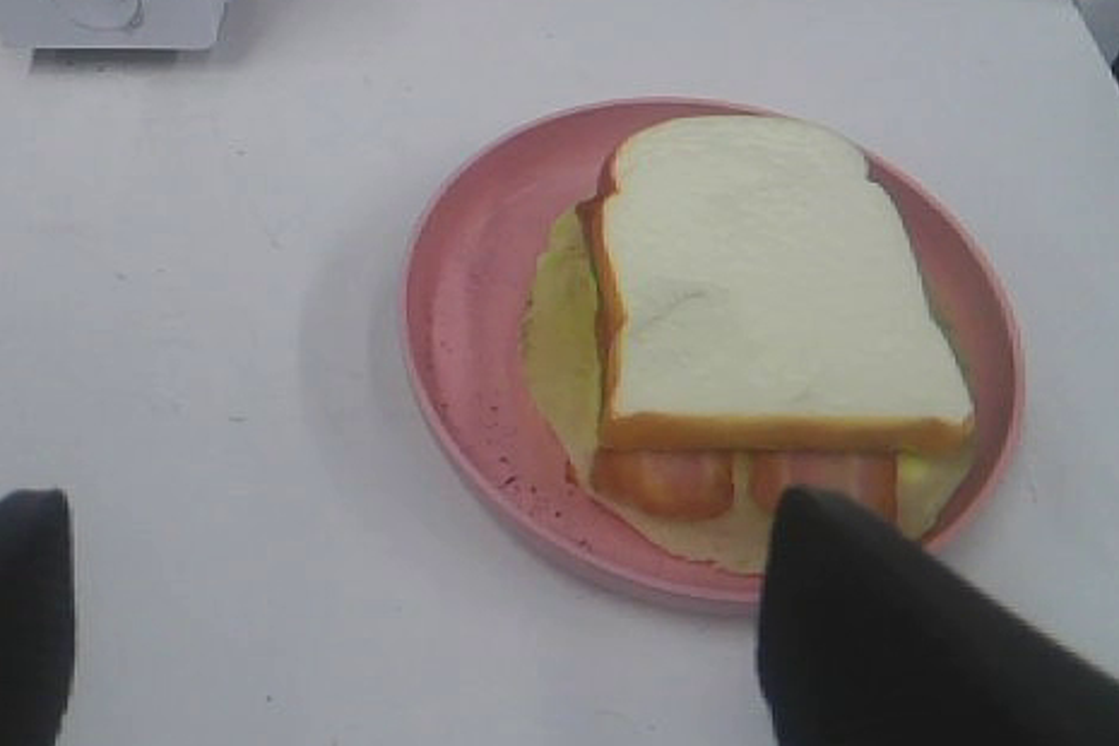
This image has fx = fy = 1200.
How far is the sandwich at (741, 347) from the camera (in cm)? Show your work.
True size ≈ 12.9 cm
Edge pixels: (551, 425), (921, 275)
Size in pixels = √((921 − 551)² + (425 − 275)²) = 399 px
Depth = focal length × true size / size in pixels = 1200 × 12.9 / 399 = 38.8 cm
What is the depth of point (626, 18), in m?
0.562
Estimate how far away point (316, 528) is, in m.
0.395
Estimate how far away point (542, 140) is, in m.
0.474
